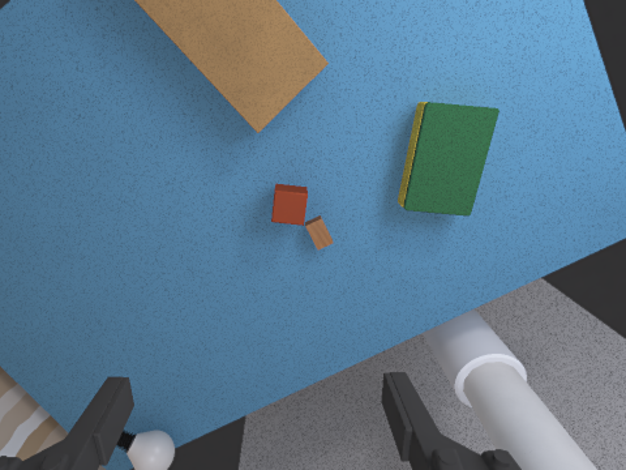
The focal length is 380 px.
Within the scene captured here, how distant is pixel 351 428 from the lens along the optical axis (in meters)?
0.85

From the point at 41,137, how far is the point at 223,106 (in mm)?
209

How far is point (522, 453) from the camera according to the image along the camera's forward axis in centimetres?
39.2

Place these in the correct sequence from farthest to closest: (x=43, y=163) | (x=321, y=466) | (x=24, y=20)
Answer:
(x=321, y=466) → (x=43, y=163) → (x=24, y=20)

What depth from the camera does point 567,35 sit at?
15.70 inches

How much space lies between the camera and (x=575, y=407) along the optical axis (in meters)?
0.67

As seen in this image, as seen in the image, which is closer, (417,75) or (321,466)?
(417,75)

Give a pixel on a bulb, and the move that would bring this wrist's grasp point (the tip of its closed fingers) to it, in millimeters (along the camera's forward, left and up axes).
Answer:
[148,449], offset (355, 204, -234)

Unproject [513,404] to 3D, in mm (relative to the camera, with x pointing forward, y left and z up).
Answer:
(439, -214, -183)

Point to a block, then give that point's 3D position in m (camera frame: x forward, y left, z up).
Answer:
(318, 233), at (0.438, -0.005, 0.002)

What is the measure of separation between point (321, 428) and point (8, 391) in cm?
63.3

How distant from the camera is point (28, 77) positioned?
374 mm

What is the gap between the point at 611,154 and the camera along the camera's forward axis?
17.43 inches

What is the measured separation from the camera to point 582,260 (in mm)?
1467

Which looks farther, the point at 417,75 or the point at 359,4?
the point at 417,75

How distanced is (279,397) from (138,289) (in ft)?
0.81

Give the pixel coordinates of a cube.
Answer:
(290, 204)

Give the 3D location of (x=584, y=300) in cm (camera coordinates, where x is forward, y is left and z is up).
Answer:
(152.7, -99.6, -24.4)

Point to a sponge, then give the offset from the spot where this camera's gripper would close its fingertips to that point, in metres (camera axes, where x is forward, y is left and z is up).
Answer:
(446, 157), offset (0.257, -0.155, 0.137)

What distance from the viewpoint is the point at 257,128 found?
0.37m

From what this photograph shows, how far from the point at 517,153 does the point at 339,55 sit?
0.715ft

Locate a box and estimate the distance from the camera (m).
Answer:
(241, 51), 0.349 m
